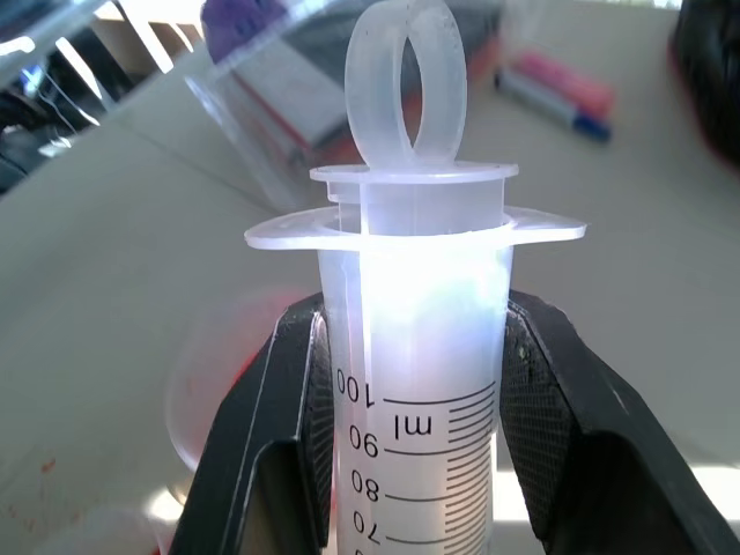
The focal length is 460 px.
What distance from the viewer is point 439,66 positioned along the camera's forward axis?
0.07 m

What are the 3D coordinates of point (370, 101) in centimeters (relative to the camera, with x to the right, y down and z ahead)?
(0.1, -2.8, 7.3)

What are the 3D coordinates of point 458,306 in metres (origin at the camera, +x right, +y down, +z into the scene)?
(0.015, 0.005, 0.073)

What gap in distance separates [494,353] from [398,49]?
5.2cm

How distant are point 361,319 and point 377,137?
30 millimetres

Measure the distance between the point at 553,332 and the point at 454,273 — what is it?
0.02 m

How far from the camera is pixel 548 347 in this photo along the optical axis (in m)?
0.07

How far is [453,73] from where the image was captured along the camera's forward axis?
7.3 centimetres

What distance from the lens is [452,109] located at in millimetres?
74

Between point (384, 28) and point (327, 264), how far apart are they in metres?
0.04

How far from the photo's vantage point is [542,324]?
0.243 feet

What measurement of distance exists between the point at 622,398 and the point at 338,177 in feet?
0.17

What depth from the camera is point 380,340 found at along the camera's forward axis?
75 millimetres

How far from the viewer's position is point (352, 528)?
8.5cm

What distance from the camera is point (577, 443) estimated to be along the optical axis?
5.8 centimetres

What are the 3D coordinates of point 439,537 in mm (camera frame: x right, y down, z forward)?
(14, 47, 82)

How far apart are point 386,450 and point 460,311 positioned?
0.091 feet

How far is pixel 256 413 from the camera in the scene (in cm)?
6.2
